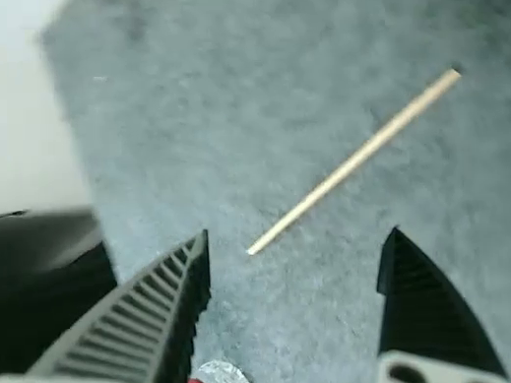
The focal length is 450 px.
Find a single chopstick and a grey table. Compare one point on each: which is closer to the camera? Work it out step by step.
Single chopstick: at (357, 159), depth: about 32.8 cm
Grey table: at (269, 64), depth: about 36.5 cm
Comparison: 32.8 < 36.5
Closer: single chopstick
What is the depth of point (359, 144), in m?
0.326
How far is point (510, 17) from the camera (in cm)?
26.4
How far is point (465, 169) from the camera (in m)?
0.284
